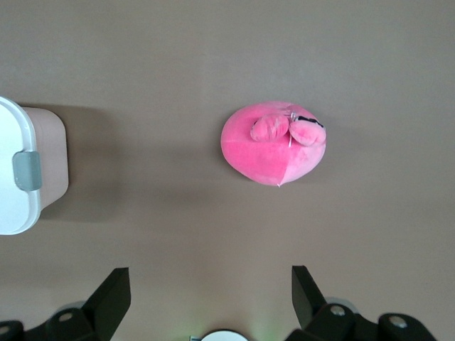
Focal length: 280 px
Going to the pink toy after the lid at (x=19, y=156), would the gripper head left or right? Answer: right
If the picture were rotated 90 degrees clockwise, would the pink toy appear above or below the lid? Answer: below
